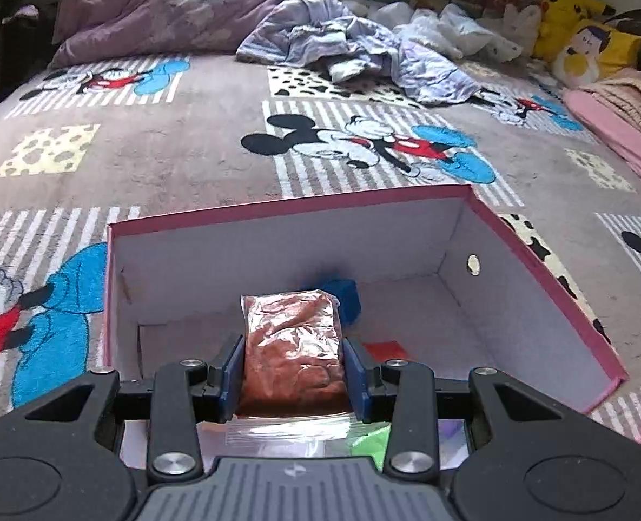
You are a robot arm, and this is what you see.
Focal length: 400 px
Question: farther from camera: the open pink box at [540, 265] than the cartoon-mouse blanket at [189, 146]? Write 1 for yes and 0 for no.
Answer: 0

Question: Has the point at [411, 377] got more than 2 inches of space between it and the camera? Write 1 for yes and 0 for no.
Answer: 1

Question: How far is the point at [185, 182] from where the picture was taken?
Answer: 17.6 inches

Question: Depth estimate for the point at [6, 154], please.
Answer: 17.8 inches

Question: Depth to the point at [520, 401], please.
Answer: 3.2 inches

Question: please estimate depth for the point at [408, 202]
Answer: 12.0 inches

Question: distance from camera to the point at [37, 53]?
Answer: 36.4 inches

